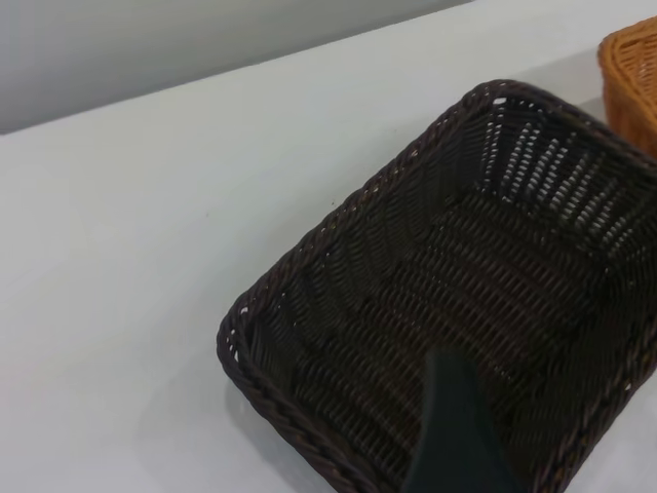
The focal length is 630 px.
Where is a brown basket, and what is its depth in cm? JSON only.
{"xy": [500, 245], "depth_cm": 49.8}
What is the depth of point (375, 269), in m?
0.47
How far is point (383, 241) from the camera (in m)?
0.46
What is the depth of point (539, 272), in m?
0.49
